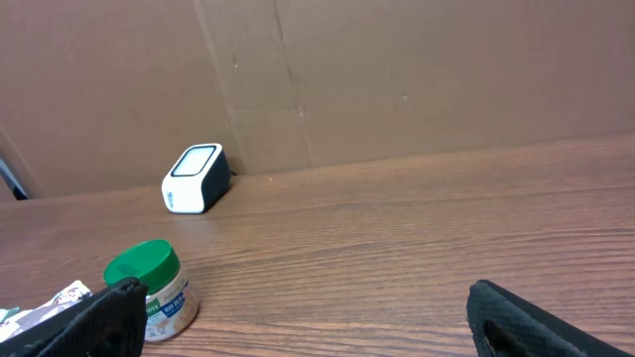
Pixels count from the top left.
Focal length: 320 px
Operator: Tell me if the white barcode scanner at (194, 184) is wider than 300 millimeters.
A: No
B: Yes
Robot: A
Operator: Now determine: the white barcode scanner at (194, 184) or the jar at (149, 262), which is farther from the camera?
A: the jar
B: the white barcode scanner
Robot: B
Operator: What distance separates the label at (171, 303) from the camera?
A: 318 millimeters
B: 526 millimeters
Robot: A
